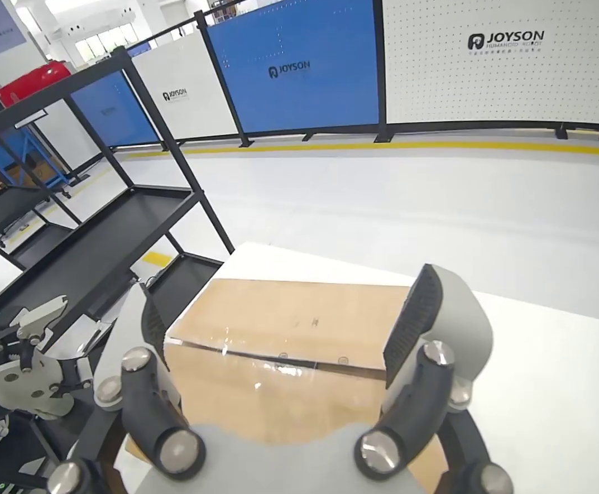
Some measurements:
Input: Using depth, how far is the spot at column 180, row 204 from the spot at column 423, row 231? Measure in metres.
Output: Roughly 1.22 metres.
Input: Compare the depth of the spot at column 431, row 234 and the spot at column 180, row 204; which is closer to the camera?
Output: The spot at column 180, row 204.
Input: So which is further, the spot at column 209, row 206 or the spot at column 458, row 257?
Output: The spot at column 458, row 257.
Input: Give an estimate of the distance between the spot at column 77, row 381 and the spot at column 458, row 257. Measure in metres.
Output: Roughly 1.42 metres.
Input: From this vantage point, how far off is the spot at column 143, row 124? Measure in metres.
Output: Roughly 3.37 metres.
